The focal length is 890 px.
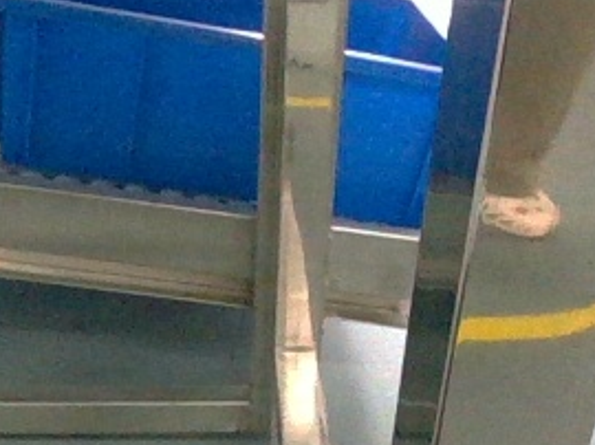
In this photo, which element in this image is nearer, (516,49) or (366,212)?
(516,49)

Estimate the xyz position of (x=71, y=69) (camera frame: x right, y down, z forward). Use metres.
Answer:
(-0.213, -0.144, 0.829)

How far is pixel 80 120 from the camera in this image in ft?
2.802

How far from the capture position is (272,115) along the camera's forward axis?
76.3 centimetres

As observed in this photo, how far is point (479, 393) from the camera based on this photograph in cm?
20.7

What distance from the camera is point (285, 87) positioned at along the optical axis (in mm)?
716

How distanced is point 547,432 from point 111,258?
27.25 inches

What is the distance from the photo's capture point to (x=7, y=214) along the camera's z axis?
829mm

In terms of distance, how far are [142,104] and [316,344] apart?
28.6 centimetres

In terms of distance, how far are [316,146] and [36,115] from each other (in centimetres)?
29.3

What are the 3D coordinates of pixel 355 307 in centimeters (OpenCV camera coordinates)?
(5.8, 8.8, 91.4)

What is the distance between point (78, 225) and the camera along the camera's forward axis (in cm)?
84.1

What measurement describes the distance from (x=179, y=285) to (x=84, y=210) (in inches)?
4.82

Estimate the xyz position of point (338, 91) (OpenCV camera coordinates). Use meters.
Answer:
(0.031, -0.104, 0.726)

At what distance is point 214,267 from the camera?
87.4cm

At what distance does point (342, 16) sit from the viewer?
0.709 metres

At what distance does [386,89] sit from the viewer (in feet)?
2.817

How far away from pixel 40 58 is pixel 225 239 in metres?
0.244

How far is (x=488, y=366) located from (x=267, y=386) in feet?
2.208
